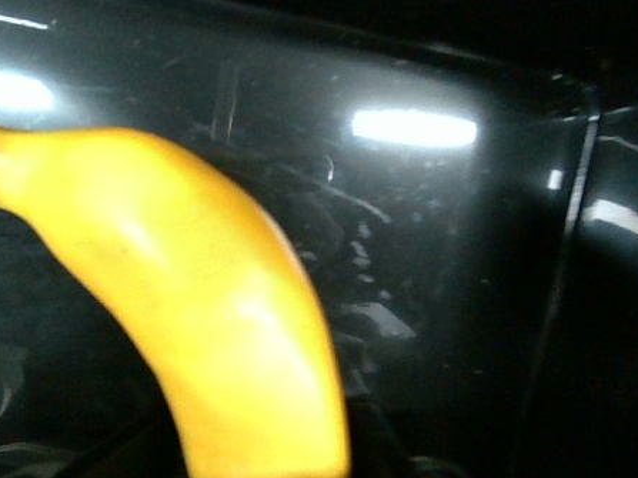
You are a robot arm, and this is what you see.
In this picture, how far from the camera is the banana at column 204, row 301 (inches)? 4.2 in
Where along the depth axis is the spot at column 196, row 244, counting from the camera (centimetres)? 10.6 cm
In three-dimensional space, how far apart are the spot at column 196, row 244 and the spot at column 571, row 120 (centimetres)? 10.7 cm
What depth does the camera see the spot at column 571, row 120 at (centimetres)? 15.0 cm
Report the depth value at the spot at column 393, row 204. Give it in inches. 5.7 in
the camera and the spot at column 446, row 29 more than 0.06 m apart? yes
